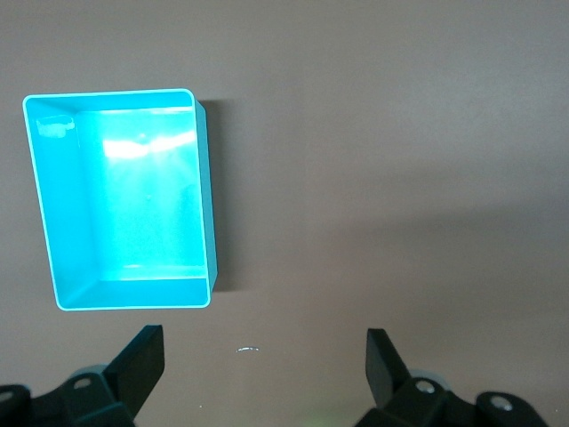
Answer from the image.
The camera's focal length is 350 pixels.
Q: What is the full left/right, up/down, forward/back move of the jaws toward the bin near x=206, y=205 (centimeters)? Roughly is fine. Number only. Positive means right and up and forward.
A: [-12, 5, 41]
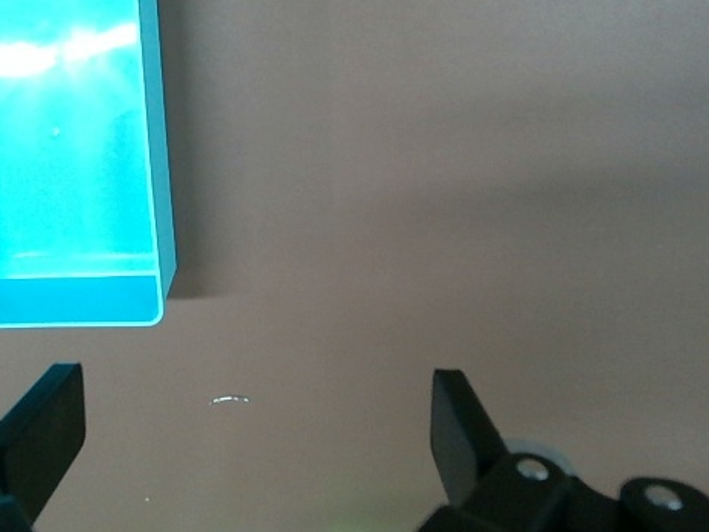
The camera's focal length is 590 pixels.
Q: What is the full left/right, up/down, forward/back move of the jaws toward the bin near x=159, y=156 (centimeters)? Roughly is fine. Number only. Count right and up and forward as positive.
A: [-12, 5, 39]
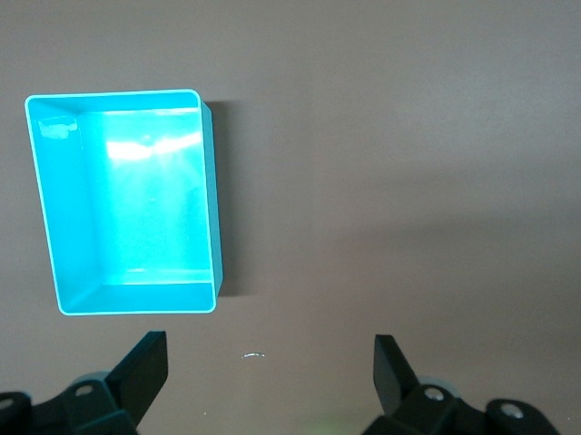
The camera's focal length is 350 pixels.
Q: What is the full left/right, up/down, forward/back move of the jaws toward the teal bin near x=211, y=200 (centimeters)? Roughly is fine. Number only. Positive means right and up and forward.
A: [-12, 6, 40]
